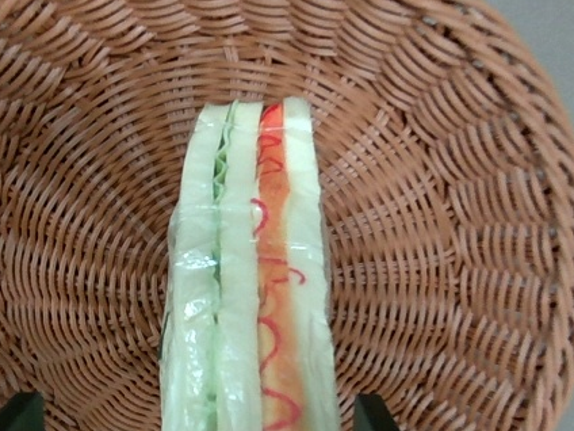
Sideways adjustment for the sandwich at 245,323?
right 1.3 centimeters
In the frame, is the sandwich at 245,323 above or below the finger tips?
above
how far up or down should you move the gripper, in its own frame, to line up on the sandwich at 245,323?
up 2.8 centimeters
